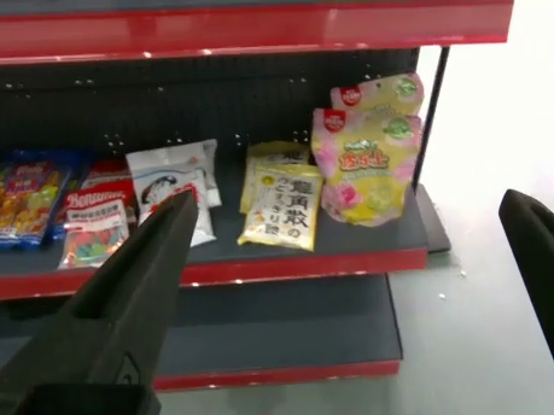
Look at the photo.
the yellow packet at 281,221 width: 4.7 inches
